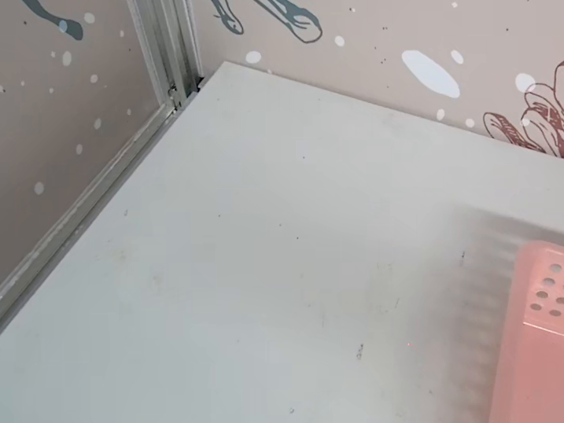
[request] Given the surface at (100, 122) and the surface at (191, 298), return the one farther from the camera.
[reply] The surface at (100, 122).
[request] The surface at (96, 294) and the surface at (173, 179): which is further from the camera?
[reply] It would be the surface at (173, 179).
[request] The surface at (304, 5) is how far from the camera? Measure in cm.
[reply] The surface at (304, 5) sits about 51.9 cm away.
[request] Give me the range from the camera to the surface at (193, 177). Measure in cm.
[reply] Roughly 50.2 cm from the viewpoint.
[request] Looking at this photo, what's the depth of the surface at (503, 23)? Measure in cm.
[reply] Around 43.9 cm.
